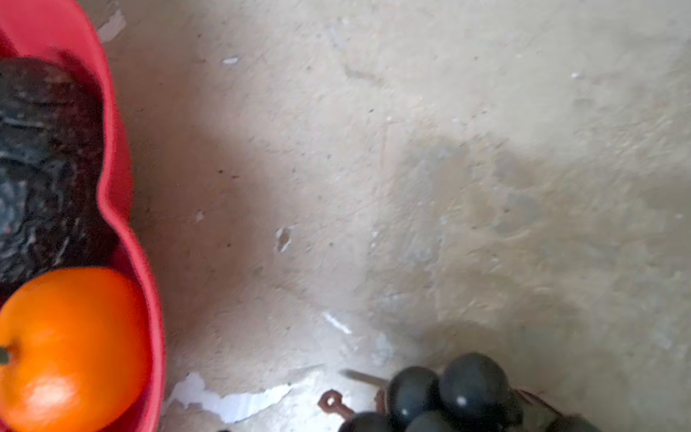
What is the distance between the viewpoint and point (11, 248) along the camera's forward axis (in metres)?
0.128

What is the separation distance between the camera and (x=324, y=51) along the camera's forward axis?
0.152 m

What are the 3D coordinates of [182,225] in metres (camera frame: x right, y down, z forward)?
(-0.067, 0.004, 0.168)

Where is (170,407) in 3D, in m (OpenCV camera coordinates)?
(-0.072, 0.074, 0.166)

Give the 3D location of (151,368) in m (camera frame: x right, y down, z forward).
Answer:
(-0.054, 0.040, 0.113)

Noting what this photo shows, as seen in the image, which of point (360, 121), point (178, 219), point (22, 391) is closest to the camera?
point (22, 391)

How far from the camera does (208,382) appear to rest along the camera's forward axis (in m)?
0.161

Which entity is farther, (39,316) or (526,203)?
(526,203)

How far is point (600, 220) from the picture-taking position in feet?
0.399

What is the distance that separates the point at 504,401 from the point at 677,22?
0.389 ft

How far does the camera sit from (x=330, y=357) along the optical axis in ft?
0.480

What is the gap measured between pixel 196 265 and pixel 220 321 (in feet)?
0.078

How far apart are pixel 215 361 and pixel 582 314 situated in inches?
5.36

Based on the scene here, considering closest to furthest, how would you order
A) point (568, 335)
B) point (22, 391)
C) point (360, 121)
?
point (22, 391), point (568, 335), point (360, 121)

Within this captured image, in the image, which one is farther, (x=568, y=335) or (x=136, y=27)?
(x=136, y=27)

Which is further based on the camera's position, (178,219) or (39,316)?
(178,219)

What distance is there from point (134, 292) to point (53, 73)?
0.239 feet

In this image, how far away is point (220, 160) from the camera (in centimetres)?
16.3

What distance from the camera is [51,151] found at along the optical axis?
126 millimetres

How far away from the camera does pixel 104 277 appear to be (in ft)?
0.379

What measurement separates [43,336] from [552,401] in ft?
0.484

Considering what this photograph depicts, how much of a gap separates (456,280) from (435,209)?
24 mm

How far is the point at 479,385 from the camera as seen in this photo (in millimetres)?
100
